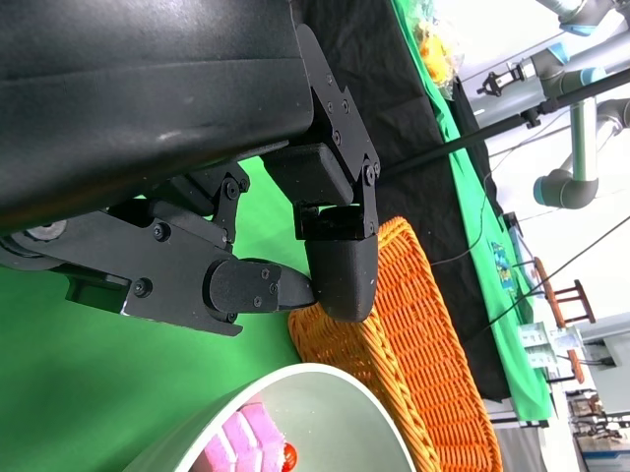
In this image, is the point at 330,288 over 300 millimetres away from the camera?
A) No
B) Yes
A
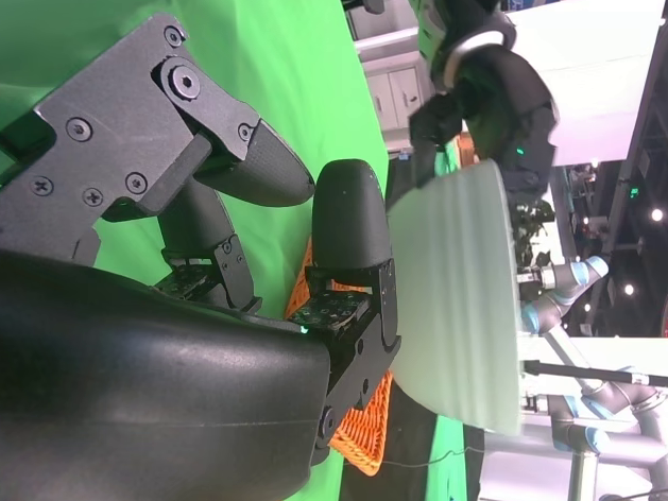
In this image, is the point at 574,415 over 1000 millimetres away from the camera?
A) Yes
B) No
A
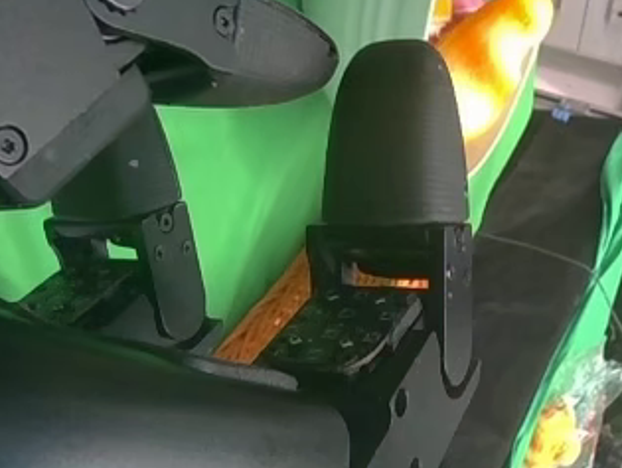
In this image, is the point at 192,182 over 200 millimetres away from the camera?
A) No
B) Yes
B
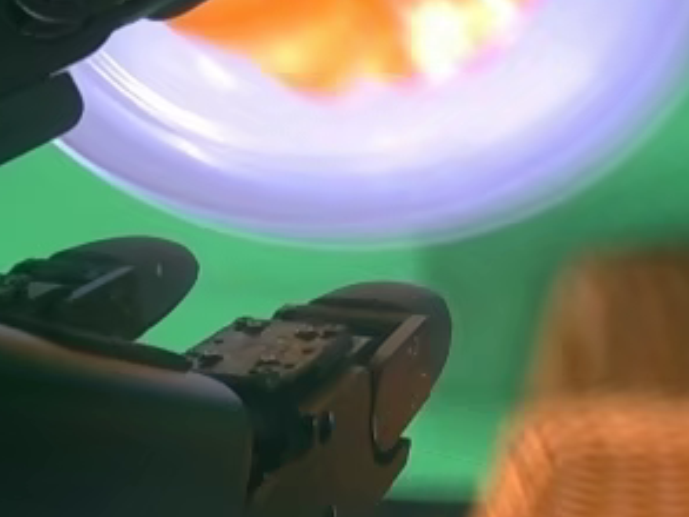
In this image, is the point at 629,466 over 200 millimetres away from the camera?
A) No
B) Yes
B
